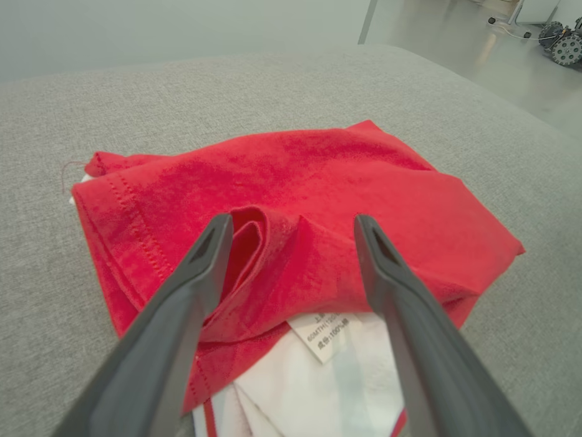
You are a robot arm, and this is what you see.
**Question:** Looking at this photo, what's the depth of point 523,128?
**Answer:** 34.9 cm.

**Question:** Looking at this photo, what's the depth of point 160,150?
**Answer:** 19.6 cm.

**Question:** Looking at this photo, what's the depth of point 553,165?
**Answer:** 30.4 cm.

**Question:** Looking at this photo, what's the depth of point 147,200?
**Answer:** 11.8 cm.

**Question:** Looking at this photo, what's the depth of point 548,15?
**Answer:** 253.2 cm.

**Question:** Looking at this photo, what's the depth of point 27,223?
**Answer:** 14.3 cm.

